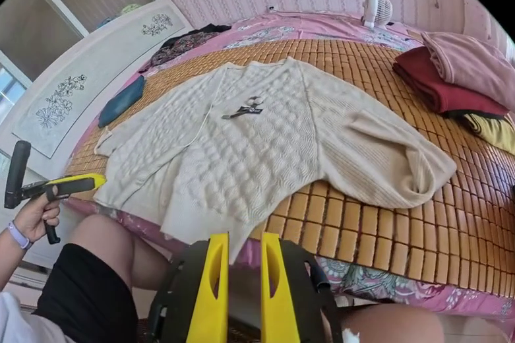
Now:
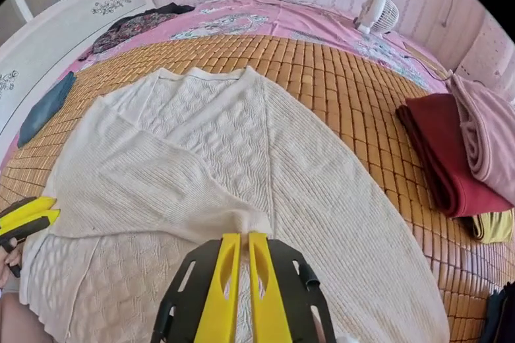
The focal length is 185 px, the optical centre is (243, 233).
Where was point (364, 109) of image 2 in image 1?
[368, 70]
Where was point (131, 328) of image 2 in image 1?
[227, 172]
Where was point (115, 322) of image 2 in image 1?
[213, 173]
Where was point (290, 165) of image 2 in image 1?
[322, 94]
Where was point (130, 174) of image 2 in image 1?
[223, 108]
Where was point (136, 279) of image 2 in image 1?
[233, 146]
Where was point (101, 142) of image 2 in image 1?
[194, 101]
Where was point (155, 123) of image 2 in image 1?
[234, 88]
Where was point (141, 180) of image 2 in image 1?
[232, 108]
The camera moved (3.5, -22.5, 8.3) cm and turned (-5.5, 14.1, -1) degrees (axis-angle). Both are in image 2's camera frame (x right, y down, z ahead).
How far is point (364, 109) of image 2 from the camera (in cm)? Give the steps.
Match in image 1: (368, 70)
Lens distortion: too large to triangulate
Depth ≈ 24.4 cm
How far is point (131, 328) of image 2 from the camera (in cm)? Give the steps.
Match in image 1: (227, 172)
Lens distortion: too large to triangulate
Depth ≈ 16.8 cm
